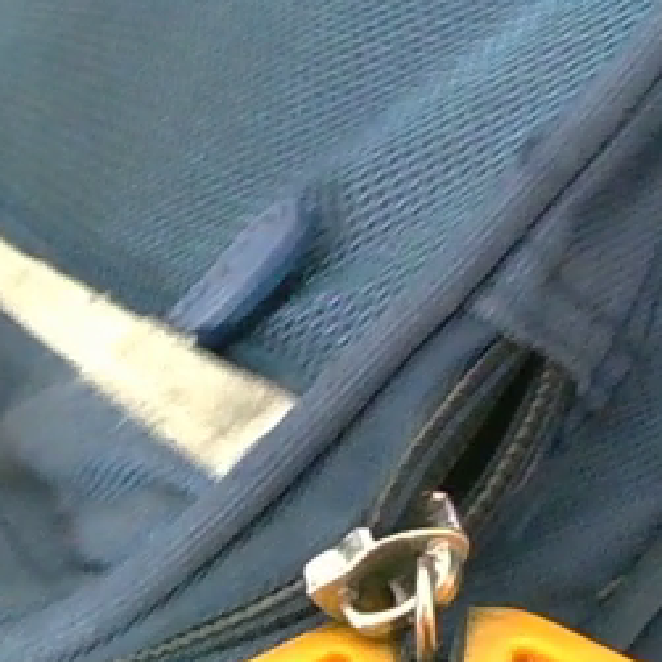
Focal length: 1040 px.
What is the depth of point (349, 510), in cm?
8.7
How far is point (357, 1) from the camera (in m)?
0.128
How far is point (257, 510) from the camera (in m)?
0.087
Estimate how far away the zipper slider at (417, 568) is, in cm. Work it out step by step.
Real span: about 1.2 cm
Edges: (326, 613), (468, 544)
Span in pixels = sqrt((468 - 326)^2 + (613 - 544)^2) = 158 px
Distance = focal length * real span / span in pixels = 1040 * 1.2 / 158 = 7.9 cm
